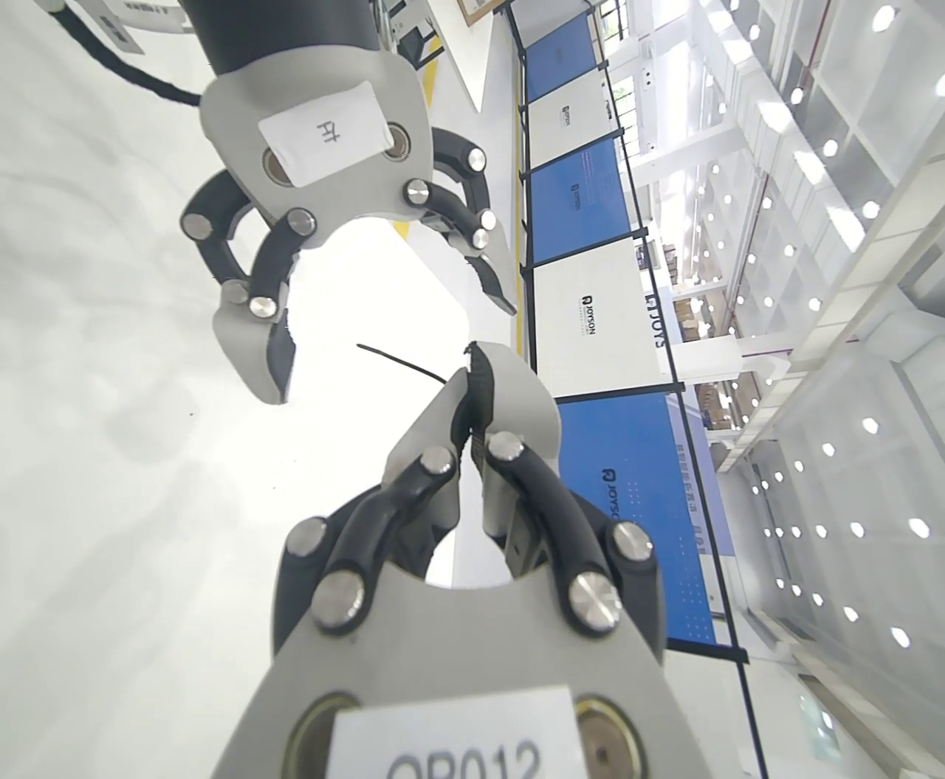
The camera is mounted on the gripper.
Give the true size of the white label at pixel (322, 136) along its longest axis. 4.0 cm
